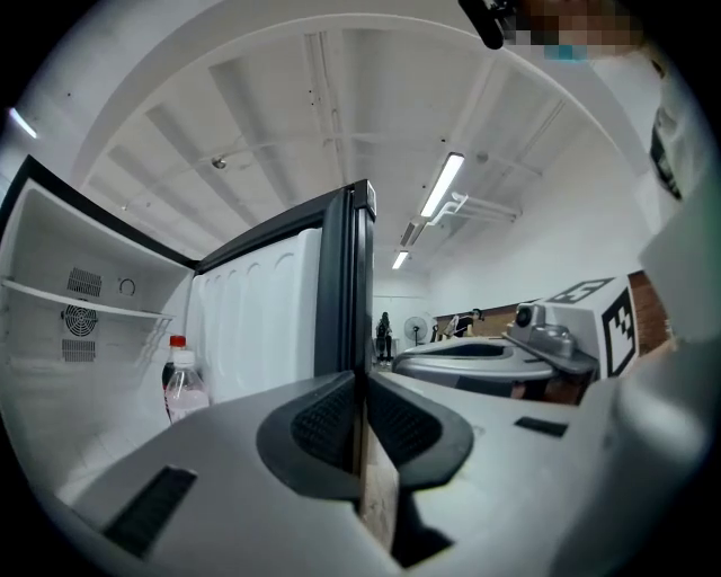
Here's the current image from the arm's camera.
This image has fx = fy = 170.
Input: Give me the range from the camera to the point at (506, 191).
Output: Approximately 222.9 centimeters
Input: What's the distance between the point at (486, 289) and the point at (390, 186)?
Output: Approximately 295.7 centimeters
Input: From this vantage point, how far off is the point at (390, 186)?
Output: Approximately 288.0 centimeters
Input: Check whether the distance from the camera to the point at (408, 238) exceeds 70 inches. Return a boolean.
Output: True
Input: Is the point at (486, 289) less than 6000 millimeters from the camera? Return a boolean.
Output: True
